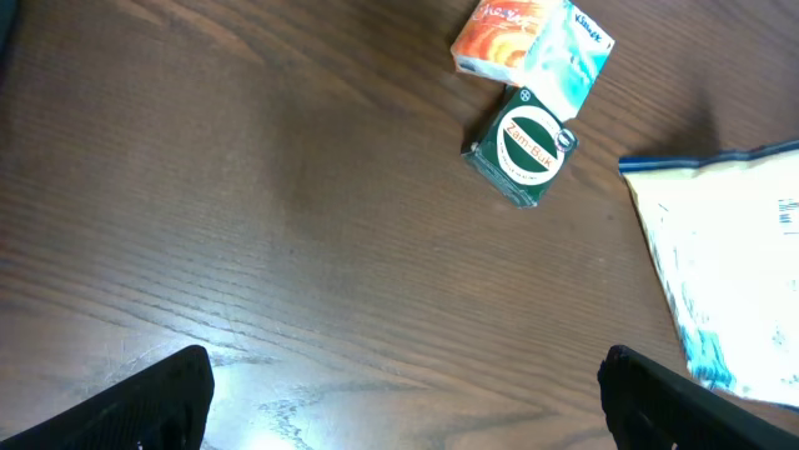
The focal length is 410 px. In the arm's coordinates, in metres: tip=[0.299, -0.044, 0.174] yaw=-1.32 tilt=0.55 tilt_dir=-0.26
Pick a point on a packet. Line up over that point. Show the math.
Packet: at (717, 205)
Spot straight below the gripper: (320, 280)
Gap right in the image ≈ 0.304 m
Gap up in the image ≈ 0.057 m
Image right, in the arm's axes = (cos(yaw), sin(yaw)) = (cos(-1.32), sin(-1.32)) = (0.248, -0.969)
Image up, in the arm's axes = (-sin(yaw), cos(yaw)) = (0.969, 0.248)
Move = gap right * image right + gap up * image up = 0.304 * (0.248, -0.969) + 0.057 * (0.969, 0.248) = (0.131, -0.280) m
New position = tip + move = (0.299, -0.044) + (0.131, -0.280) = (0.430, -0.324) m
Length of the move = sqrt(0.131^2 + (-0.280)^2) = 0.309 m
Lined up before moving (within 0.02 m)? 0.309 >= 0.02, so no
